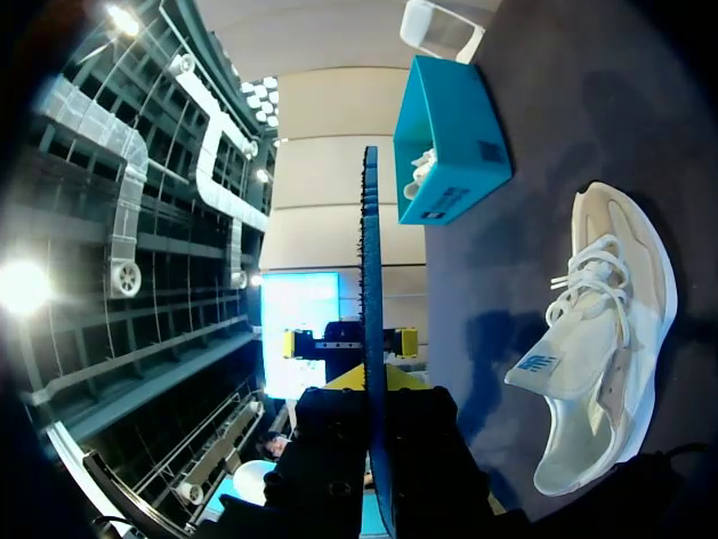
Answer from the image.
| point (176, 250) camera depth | 414 cm |
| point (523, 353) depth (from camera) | 31 cm |
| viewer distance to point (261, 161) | 577 cm |
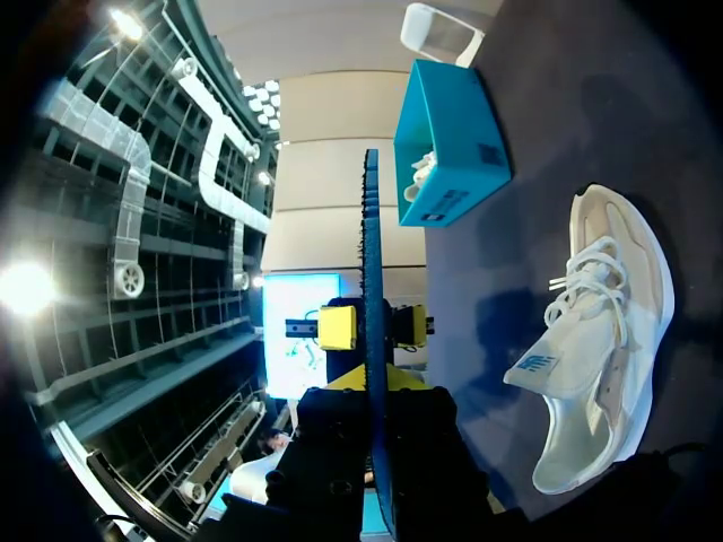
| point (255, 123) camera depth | 467 cm |
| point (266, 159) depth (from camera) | 551 cm |
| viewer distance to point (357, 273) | 195 cm |
